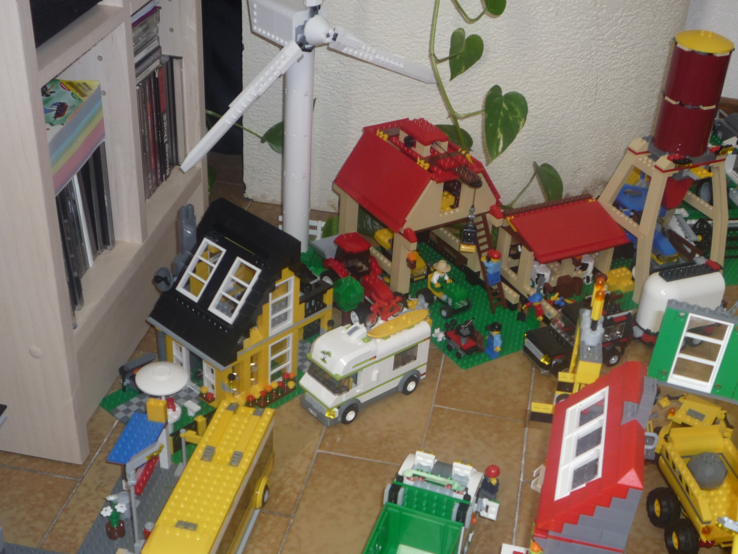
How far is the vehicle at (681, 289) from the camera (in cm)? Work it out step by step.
Edge pixels: (633, 329), (723, 277)
Actual size ≈ 11.8 cm
Apparent size = sqrt((723 - 633)^2 + (329 - 277)^2) = 104 px
Focal length ≈ 1040 px
Depth = focal length * actual size / apparent size = 1040 * 11.8 / 104 = 118.0 cm
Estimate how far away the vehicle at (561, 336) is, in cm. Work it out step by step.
Edge pixels: (523, 348), (632, 324)
Actual size ≈ 12.3 cm
Apparent size = sqrt((632 - 523)^2 + (348 - 324)^2) = 112 px
Depth = focal length * actual size / apparent size = 1040 * 12.3 / 112 = 114.2 cm
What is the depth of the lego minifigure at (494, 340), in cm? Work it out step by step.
Edge pixels: (496, 322), (491, 358)
Actual size ≈ 4.1 cm
Apparent size = sqrt((496 - 491)^2 + (358 - 322)^2) = 36 px
Depth = focal length * actual size / apparent size = 1040 * 4.1 / 36 = 118.4 cm
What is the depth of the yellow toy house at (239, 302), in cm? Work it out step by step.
Edge pixels: (289, 234), (201, 397)
Actual size ≈ 18.6 cm
Apparent size = sqrt((289 - 201)^2 + (397 - 234)^2) = 185 px
Depth = focal length * actual size / apparent size = 1040 * 18.6 / 185 = 104.6 cm
